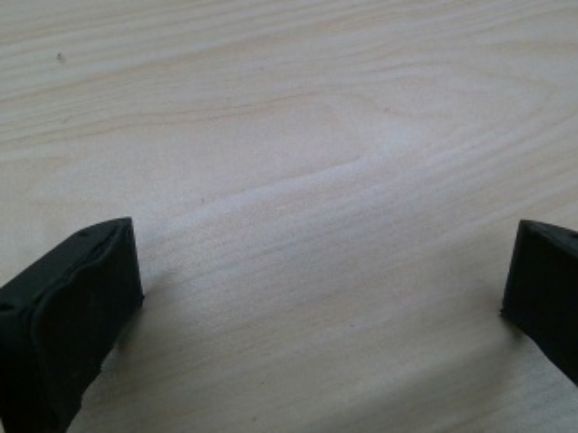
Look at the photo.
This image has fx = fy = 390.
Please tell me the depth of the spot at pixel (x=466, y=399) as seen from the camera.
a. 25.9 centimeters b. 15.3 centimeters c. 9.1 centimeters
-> c. 9.1 centimeters
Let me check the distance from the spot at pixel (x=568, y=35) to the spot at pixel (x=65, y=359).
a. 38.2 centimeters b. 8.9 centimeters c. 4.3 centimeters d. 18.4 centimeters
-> d. 18.4 centimeters
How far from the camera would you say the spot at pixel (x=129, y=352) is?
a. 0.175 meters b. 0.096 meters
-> b. 0.096 meters
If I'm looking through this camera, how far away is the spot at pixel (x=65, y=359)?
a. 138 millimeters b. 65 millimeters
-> b. 65 millimeters
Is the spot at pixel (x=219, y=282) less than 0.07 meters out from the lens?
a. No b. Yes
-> a. No
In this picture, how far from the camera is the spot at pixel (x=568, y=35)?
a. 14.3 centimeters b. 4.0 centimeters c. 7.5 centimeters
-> a. 14.3 centimeters
